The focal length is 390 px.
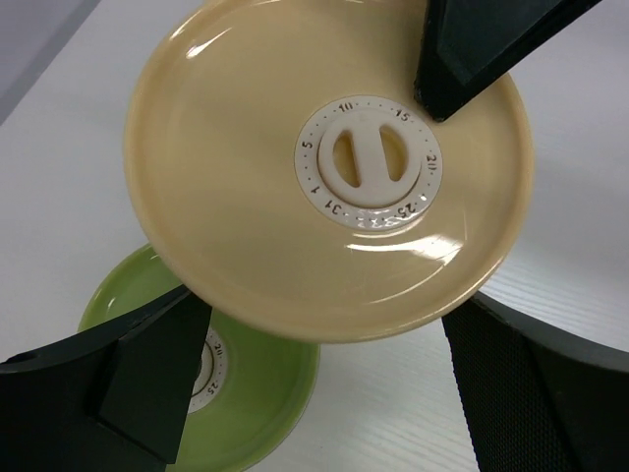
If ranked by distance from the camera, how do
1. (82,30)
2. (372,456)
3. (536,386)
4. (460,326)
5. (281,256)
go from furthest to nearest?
(82,30)
(372,456)
(460,326)
(281,256)
(536,386)

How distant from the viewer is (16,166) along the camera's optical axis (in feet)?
0.948

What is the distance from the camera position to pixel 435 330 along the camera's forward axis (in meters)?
0.248

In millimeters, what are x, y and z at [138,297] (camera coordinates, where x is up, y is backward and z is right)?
(-30, -189, -90)

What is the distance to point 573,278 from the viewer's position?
25.8 centimetres

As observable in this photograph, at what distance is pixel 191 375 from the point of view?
12.8 cm

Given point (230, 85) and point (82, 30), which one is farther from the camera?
point (82, 30)

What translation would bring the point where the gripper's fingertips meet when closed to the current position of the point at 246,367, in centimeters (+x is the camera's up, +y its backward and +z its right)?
(-4.1, -2.8, -3.5)

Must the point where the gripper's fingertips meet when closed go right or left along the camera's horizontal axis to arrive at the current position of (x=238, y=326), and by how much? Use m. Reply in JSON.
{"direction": "left", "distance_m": 0.040}

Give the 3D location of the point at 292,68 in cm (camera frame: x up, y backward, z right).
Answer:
(5.0, -11.3, -0.8)

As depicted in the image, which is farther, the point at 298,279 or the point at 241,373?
the point at 241,373

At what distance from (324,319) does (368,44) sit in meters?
0.082

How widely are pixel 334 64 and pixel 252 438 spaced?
0.152 metres

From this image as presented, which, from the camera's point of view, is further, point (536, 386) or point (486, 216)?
point (486, 216)

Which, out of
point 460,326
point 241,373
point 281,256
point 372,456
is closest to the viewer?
point 281,256

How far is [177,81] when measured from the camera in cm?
10.9

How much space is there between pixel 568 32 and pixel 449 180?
1.070 feet

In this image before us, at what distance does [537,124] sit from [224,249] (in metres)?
0.293

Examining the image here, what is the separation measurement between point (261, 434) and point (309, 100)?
139mm

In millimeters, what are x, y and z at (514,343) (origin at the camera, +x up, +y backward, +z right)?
(-25, -88, 45)

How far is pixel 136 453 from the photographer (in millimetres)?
93

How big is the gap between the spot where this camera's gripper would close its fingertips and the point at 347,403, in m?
0.120

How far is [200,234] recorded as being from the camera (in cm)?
10.0

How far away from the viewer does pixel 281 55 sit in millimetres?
114

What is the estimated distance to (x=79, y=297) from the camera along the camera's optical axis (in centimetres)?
25.6

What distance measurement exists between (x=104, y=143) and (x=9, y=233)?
9.3 cm

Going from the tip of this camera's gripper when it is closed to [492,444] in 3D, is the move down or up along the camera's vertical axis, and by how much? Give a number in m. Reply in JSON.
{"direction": "down", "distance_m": 0.036}
